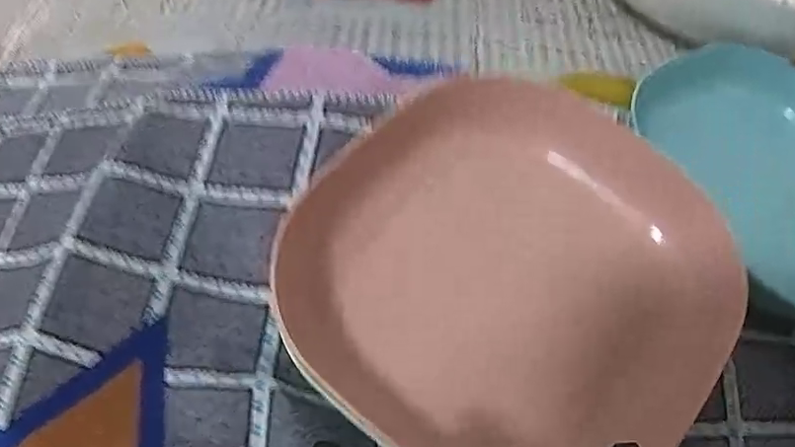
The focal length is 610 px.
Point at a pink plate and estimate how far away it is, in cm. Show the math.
Pixel: (507, 290)
Edge pixels: (339, 152), (685, 433)
Span in pixels = √((685 − 339)² + (433 − 152)²) = 446 px
Real span ≈ 14.5 cm
Distance from the camera = focal length × real span / span in pixels = 610 × 14.5 / 446 = 19.8 cm
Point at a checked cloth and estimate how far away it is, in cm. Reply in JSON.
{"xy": [92, 231], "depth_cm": 19.1}
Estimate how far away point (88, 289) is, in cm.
18.1
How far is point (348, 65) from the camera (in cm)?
25.9
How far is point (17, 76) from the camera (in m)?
0.247
